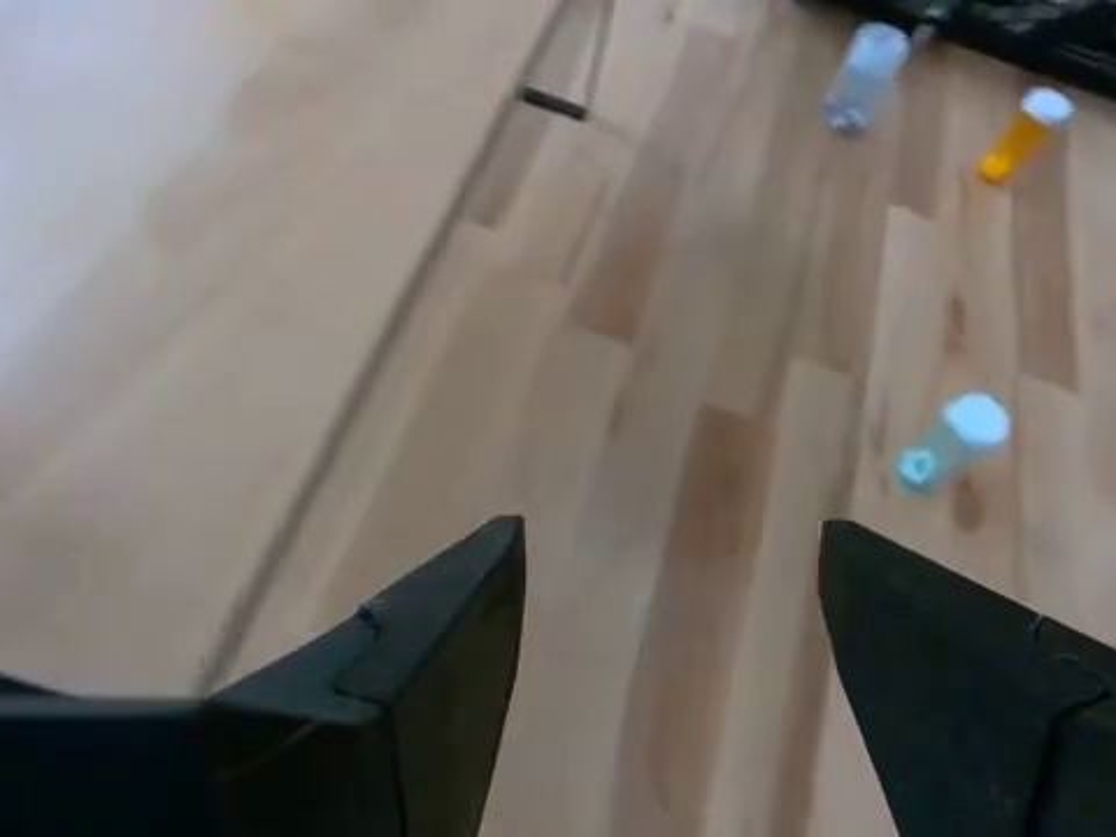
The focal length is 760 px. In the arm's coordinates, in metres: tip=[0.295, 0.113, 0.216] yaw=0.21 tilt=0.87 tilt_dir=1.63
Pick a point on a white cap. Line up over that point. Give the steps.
White cap: at (977, 419)
Going straight down, the gripper lands at: (545, 745)
Gap right in the image ≈ 0.190 m
Gap up in the image ≈ 0.136 m
Image right, in the arm's axes = (cos(yaw), sin(yaw)) = (cos(0.21), sin(0.21)) = (0.978, 0.208)
Image up, in the arm's axes = (-sin(yaw), cos(yaw)) = (-0.208, 0.978)
Move = gap right * image right + gap up * image up = 0.190 * (0.978, 0.208) + 0.136 * (-0.208, 0.978) = (0.158, 0.173) m
Goal = tip + move = (0.295, 0.113) + (0.158, 0.173) = (0.453, 0.286) m
Length of the move = sqrt(0.158^2 + 0.173^2) = 0.234 m
Lined up before moving (within 0.02 m)? 0.234 >= 0.02, so no
